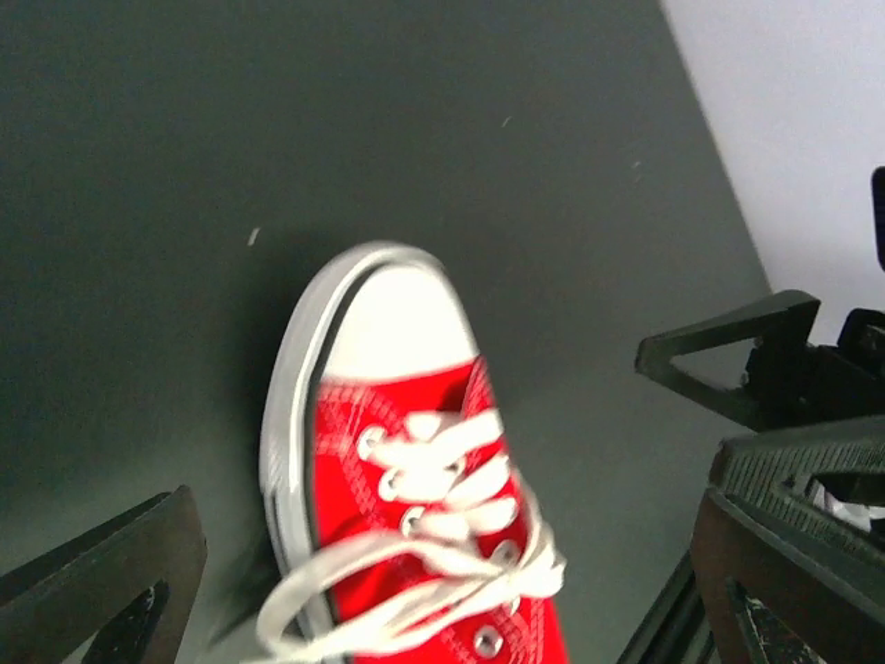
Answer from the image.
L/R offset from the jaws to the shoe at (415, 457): 1.1 cm to the left.
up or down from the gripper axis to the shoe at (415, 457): Down.
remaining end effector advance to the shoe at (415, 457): 7.5 cm.
